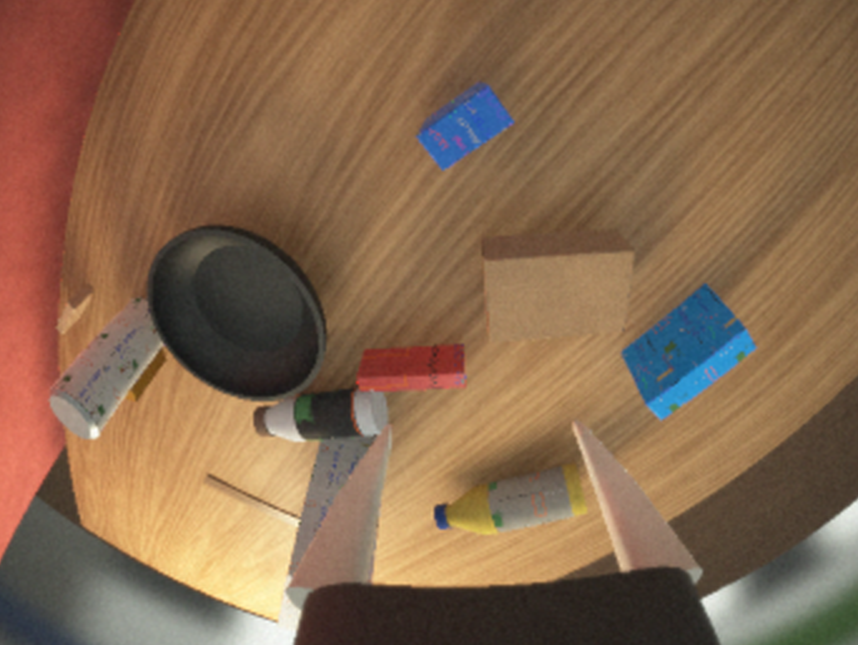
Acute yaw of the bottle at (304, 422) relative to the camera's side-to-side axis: 14 degrees
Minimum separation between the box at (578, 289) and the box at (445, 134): 6.9 cm
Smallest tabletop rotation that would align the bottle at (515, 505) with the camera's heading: 65 degrees
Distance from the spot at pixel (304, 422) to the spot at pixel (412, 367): 11.2 cm
